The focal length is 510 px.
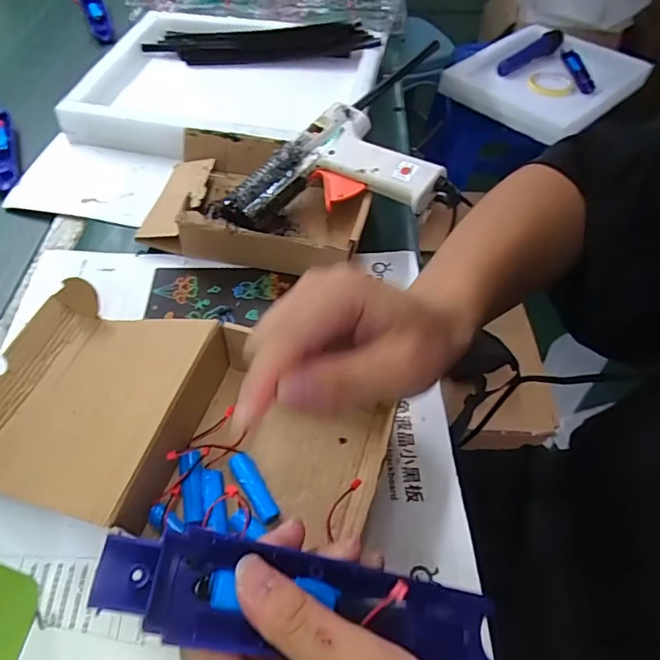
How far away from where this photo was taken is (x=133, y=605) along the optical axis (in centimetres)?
18.5

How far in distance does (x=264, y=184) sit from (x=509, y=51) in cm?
81.1

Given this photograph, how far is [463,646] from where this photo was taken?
0.232 m

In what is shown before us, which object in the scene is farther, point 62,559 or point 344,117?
point 344,117

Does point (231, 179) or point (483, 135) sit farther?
point (483, 135)

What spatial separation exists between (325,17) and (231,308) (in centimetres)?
50.1

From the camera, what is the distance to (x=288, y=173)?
1.602 ft

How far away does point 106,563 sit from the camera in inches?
7.42

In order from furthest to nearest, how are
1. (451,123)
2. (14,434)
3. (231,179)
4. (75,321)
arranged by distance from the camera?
(451,123) > (231,179) > (75,321) > (14,434)

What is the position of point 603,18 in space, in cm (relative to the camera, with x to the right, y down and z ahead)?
(79.0, -91.2, 152.8)

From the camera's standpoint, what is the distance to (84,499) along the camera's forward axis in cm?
31.1

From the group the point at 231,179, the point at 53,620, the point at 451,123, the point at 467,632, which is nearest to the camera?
the point at 467,632

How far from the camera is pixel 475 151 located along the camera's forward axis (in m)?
1.106

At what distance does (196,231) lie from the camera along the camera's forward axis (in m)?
0.448

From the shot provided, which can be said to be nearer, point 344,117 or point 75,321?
point 75,321

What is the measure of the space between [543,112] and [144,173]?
78.0cm

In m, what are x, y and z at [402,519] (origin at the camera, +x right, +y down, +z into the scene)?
(0.048, 0.128, 0.357)

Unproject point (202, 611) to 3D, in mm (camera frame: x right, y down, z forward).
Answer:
(-50, 109, 198)

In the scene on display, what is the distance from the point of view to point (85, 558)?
328 mm

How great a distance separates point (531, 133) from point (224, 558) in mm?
981

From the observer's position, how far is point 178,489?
13.65 inches

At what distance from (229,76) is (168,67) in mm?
88

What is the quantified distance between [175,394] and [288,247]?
16.8 centimetres
